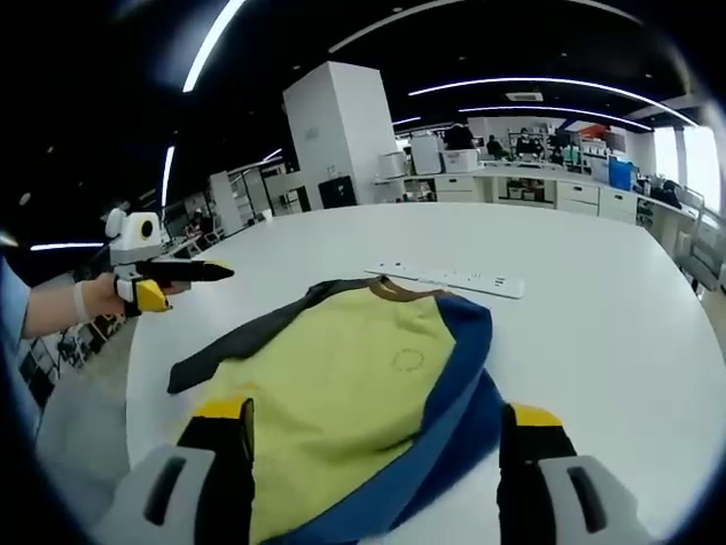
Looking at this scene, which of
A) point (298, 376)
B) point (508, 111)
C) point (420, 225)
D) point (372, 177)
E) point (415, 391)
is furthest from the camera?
point (508, 111)

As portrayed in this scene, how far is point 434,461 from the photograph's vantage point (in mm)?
123

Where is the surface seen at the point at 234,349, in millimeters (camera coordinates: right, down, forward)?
(-197, 113, 318)

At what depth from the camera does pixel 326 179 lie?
10.069 ft

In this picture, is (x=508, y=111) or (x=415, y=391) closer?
(x=415, y=391)

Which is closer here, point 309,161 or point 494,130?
point 309,161

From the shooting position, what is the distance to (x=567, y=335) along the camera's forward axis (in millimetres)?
205

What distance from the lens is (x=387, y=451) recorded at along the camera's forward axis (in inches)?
6.00

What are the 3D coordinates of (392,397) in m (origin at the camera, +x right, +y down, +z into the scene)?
(0.025, 0.108, 0.188)

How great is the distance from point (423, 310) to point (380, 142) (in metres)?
3.26

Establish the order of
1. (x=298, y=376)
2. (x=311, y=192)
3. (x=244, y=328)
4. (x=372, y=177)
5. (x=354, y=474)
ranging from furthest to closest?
(x=311, y=192) > (x=372, y=177) > (x=244, y=328) > (x=298, y=376) > (x=354, y=474)

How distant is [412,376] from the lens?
0.21m

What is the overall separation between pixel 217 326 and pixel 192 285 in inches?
19.46

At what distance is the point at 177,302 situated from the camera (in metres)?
0.65

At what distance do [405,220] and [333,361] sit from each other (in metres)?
0.59

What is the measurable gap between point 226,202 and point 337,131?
156.96 inches

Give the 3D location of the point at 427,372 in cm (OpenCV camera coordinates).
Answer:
(6.2, 9.6, 21.4)

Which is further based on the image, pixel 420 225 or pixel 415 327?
pixel 420 225

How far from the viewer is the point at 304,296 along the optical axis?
0.43 meters

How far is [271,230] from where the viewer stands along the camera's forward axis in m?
1.23

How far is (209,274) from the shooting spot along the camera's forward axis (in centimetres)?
25.4

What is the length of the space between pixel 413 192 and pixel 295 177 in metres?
1.83

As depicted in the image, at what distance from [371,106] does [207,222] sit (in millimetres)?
4152
